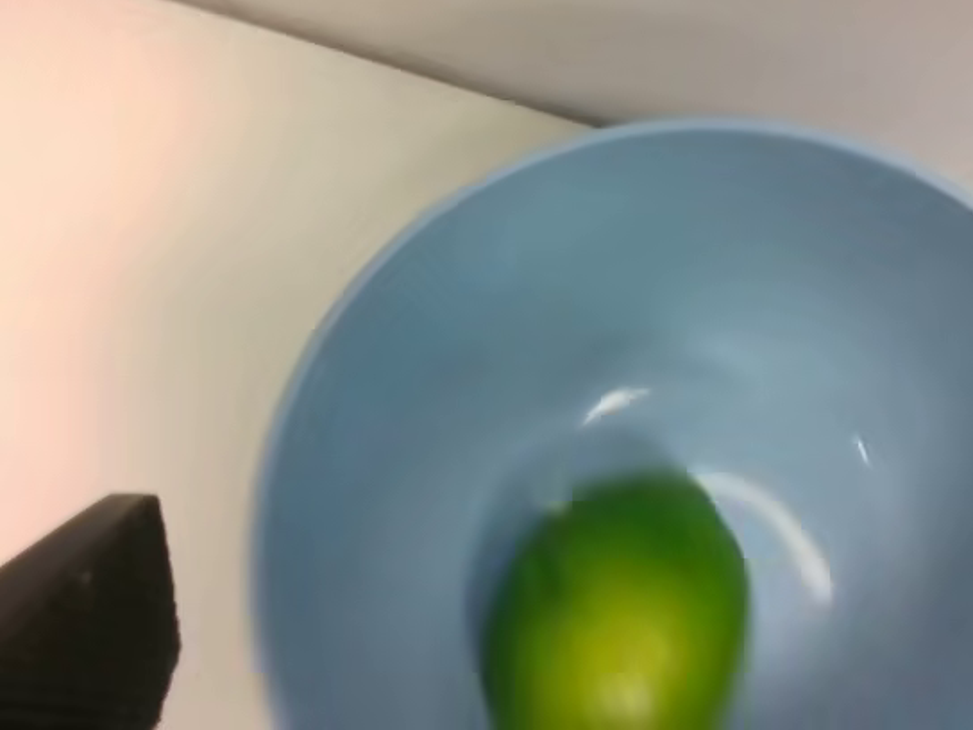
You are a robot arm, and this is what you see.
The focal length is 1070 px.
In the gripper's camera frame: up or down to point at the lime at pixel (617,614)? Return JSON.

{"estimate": "down"}

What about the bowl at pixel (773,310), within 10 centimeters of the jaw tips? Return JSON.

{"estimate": false}

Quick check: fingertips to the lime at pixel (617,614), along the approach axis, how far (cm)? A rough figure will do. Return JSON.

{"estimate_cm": 10}

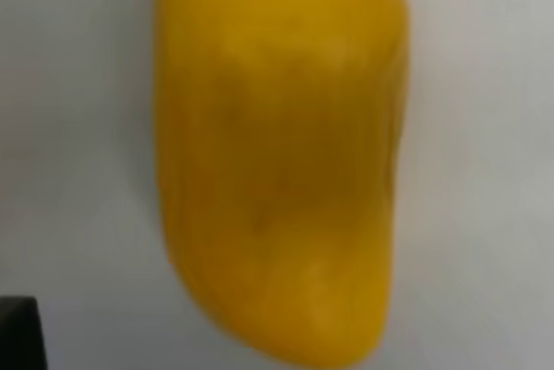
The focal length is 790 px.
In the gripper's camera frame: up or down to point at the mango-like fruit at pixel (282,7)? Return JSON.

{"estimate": "up"}

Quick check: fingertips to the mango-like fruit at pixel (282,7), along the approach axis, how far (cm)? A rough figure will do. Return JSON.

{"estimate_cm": 7}

